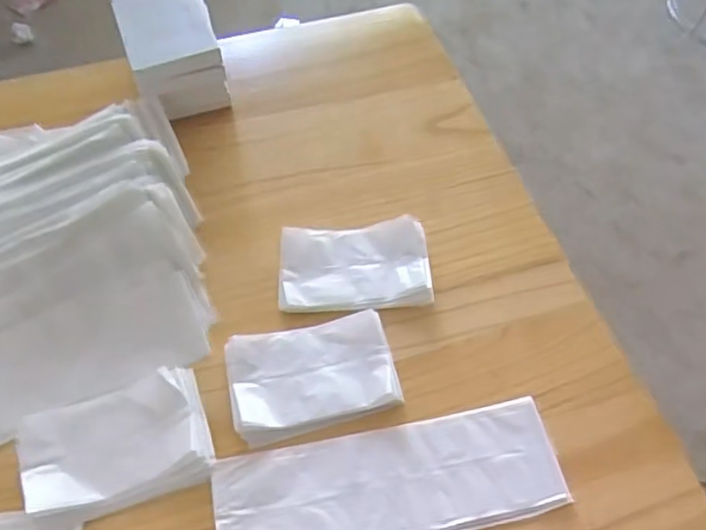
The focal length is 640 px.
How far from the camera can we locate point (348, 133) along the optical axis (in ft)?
2.18

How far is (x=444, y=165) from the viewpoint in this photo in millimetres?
638

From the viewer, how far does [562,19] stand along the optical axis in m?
1.52

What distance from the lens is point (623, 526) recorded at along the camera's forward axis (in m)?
0.45

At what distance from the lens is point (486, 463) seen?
0.48 meters

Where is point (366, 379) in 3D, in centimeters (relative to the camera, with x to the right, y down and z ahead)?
(1.0, 8.9, 50.4)

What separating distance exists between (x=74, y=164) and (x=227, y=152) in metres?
0.15

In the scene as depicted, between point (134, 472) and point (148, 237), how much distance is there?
0.19 meters

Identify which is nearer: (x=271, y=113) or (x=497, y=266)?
(x=497, y=266)

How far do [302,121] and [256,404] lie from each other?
1.028 feet

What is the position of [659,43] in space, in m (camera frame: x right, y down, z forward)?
(0.678, -0.491, 1.426)

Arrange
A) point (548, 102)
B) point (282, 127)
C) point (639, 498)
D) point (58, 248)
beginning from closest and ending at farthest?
point (639, 498)
point (58, 248)
point (282, 127)
point (548, 102)

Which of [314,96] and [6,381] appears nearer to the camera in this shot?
[6,381]

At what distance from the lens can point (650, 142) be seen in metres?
1.29

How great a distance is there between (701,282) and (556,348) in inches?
30.92

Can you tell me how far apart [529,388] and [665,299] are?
663 mm

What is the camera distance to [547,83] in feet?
4.54

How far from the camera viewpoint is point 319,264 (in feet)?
1.85

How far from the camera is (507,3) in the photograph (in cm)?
155.3

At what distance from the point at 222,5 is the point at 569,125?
0.81m

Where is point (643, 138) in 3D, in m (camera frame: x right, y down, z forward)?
(0.581, -0.252, 1.287)

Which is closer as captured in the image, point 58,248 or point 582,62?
point 58,248

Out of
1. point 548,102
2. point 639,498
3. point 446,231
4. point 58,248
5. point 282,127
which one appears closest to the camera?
point 639,498
